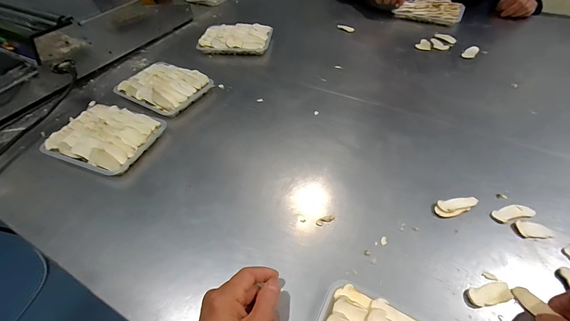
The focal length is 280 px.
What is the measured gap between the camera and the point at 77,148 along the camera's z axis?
456 mm

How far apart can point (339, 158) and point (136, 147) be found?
0.353 m

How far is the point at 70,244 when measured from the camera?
37.4 centimetres

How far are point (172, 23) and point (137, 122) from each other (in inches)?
18.38

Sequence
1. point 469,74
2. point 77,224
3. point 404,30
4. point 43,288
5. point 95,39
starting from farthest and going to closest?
point 43,288 → point 404,30 → point 95,39 → point 469,74 → point 77,224

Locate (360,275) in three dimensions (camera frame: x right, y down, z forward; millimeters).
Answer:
(118, 179, 429)

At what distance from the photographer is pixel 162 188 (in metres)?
0.426

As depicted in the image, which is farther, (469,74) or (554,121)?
(469,74)

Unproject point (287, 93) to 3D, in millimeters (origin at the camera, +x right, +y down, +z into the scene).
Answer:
(5, -141, 579)

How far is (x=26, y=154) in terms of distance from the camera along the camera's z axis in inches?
20.65

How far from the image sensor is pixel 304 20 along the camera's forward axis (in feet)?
2.655

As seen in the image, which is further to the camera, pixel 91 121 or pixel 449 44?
pixel 449 44

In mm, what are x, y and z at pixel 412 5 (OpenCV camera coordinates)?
(366, -446, 790)

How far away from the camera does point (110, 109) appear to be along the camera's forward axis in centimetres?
53.4

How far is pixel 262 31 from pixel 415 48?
0.389 meters

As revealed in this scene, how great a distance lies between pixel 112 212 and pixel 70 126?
22.8 centimetres

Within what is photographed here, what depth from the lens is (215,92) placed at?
1.999 feet

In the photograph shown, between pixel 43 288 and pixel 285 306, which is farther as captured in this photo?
pixel 43 288

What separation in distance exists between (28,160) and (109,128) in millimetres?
189

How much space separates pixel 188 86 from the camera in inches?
22.54

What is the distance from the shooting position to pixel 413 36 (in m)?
0.721

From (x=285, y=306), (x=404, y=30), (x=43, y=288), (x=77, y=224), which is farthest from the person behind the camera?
(x=43, y=288)

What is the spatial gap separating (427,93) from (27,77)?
0.849 m
